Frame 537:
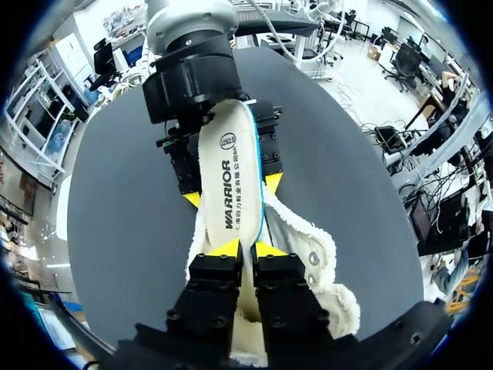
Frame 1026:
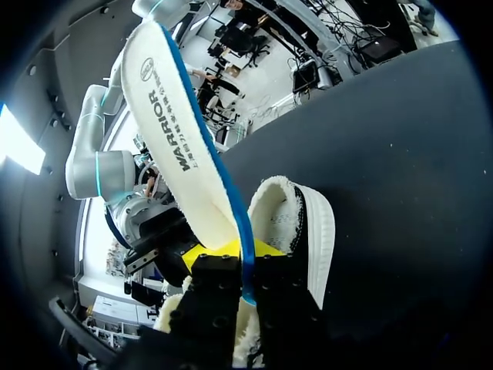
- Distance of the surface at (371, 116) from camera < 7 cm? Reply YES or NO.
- NO.
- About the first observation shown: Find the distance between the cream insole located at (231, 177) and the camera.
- Approx. 11.7 cm.
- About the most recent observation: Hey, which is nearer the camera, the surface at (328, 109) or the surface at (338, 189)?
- The surface at (338, 189).
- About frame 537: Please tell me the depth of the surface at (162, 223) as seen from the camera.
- Approx. 19.8 cm.
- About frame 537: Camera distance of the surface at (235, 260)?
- Approx. 8.4 cm.
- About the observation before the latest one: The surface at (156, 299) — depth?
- Approx. 15.5 cm.
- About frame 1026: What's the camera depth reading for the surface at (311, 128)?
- Approx. 18.9 cm.
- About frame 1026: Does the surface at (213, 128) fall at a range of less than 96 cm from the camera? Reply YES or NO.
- NO.
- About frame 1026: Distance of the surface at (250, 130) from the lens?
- Approx. 197.3 cm.
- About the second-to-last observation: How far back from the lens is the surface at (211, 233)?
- Approx. 12.5 cm.
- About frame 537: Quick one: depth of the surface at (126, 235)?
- Approx. 19.2 cm.
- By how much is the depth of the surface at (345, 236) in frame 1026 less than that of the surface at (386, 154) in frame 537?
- 59.5 cm.
